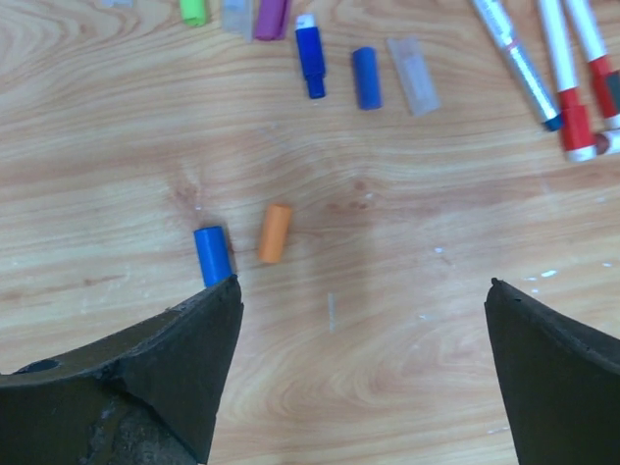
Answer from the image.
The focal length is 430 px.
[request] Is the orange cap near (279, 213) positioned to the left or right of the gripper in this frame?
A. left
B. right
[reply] A
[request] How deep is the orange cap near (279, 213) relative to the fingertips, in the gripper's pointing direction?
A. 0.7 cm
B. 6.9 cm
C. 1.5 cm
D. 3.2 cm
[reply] B
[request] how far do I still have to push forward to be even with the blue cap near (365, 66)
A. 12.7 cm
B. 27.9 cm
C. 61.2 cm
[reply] A
